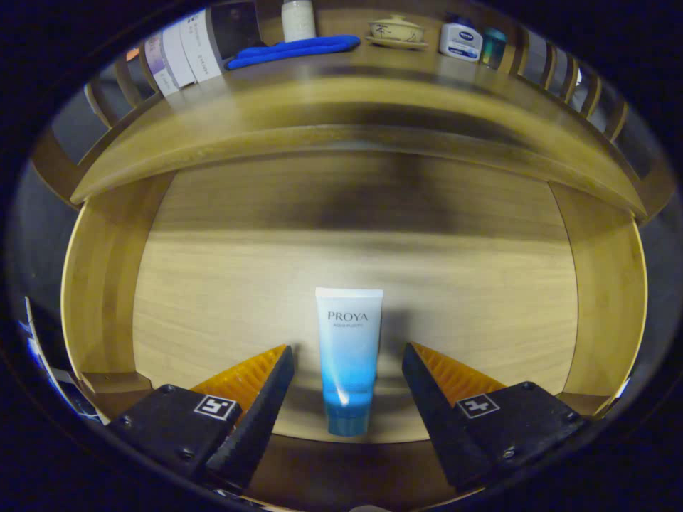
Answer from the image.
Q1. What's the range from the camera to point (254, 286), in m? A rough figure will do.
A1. Maybe 0.17 meters.

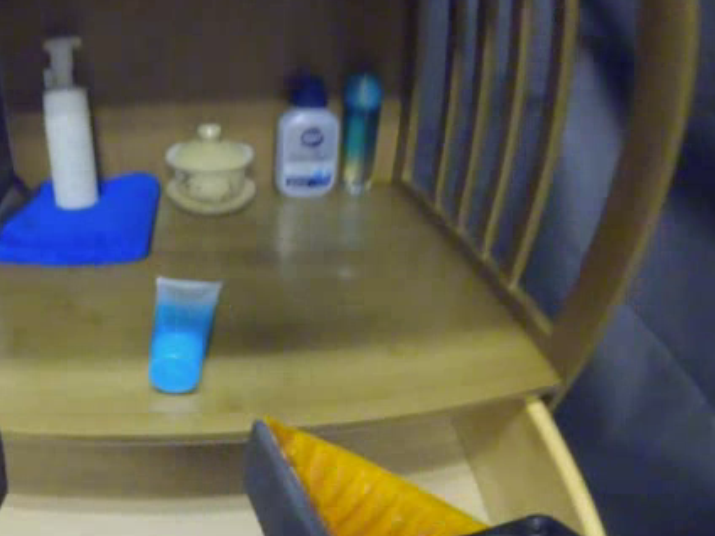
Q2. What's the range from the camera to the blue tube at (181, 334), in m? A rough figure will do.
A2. Maybe 0.31 meters.

